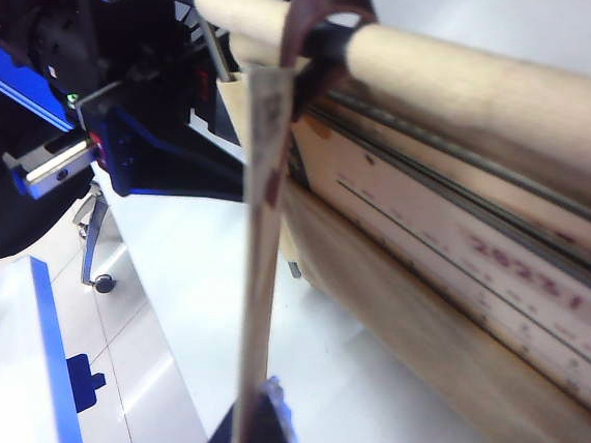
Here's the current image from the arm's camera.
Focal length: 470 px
* **distance to the surface at (25, 297) minus distance to the surface at (399, 432):** 24.3 cm
* **depth to the surface at (206, 430):** 27.1 cm
* **point-to-point distance the surface at (222, 155)–the surface at (206, 430):** 15.8 cm
* **estimated depth of the surface at (222, 155):** 22.5 cm
* **the surface at (172, 292) camera distance:** 34.2 cm
* **the surface at (211, 178) distance to camera:** 23.2 cm
* **depth of the surface at (22, 219):** 121.6 cm
* **the surface at (172, 292) / the surface at (399, 432) distance:** 19.3 cm
